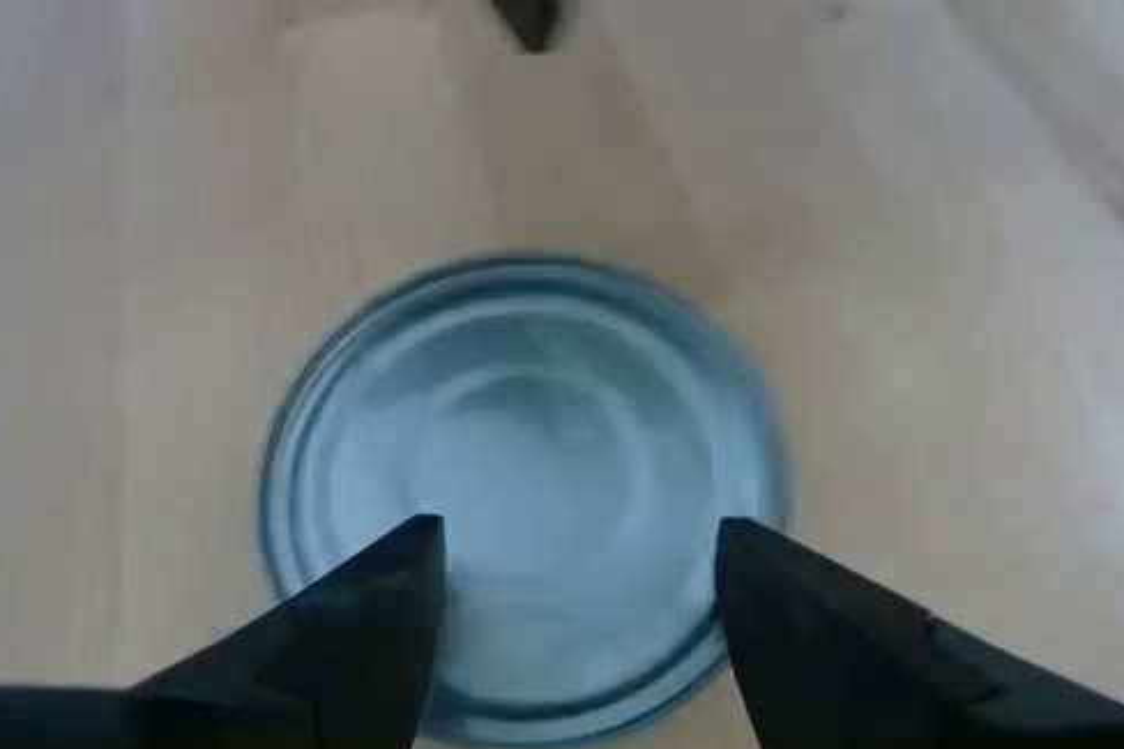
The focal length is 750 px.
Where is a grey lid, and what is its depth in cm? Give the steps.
Position in the image: (526, 528)
Endpoints: (346, 322), (721, 663)
Span in the image = sqrt((721 - 346)**2 + (663 - 322)**2) = 507 px
True span ~ 8.2 cm
Distance from the camera = focal length * true span / span in the image = 750 * 8.2 / 507 = 12.1 cm
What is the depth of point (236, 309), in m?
0.177
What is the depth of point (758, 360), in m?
0.162
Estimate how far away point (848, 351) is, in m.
0.161
